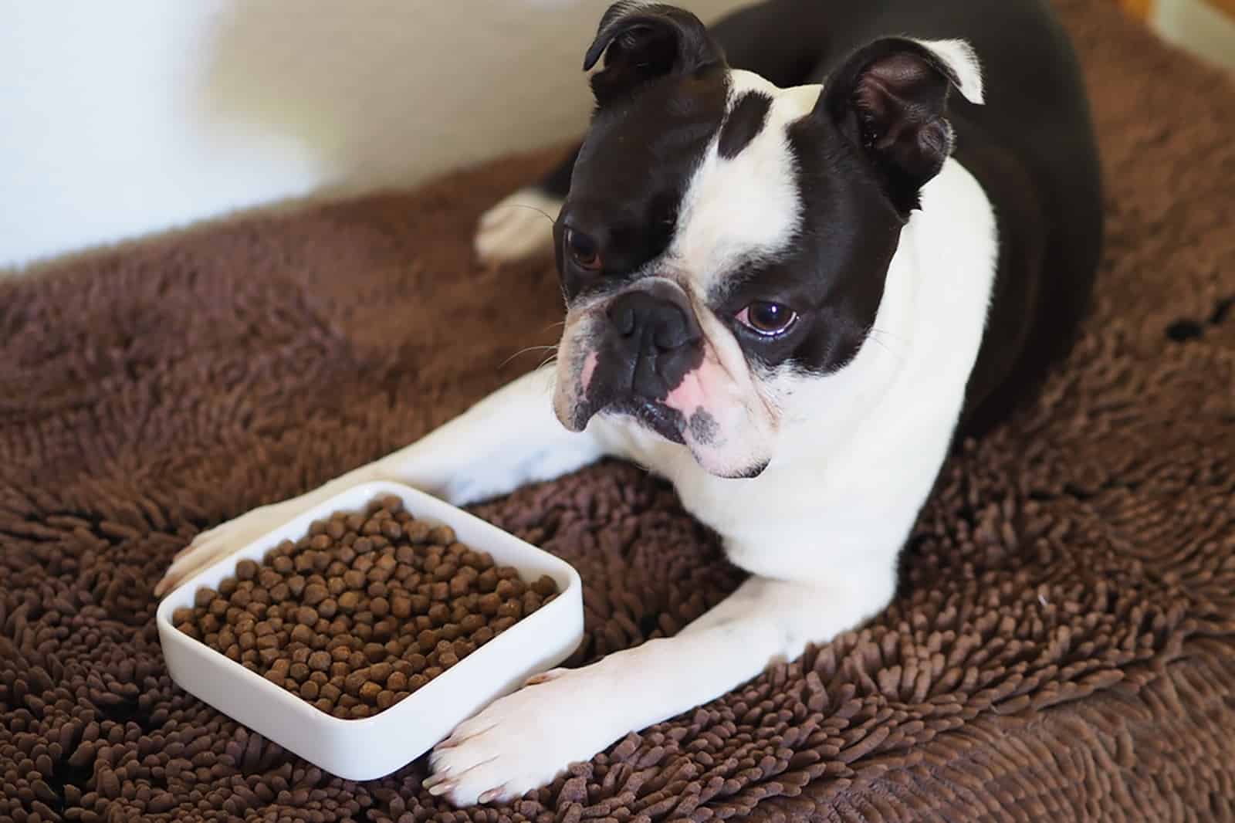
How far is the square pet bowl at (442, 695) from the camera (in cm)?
73.3
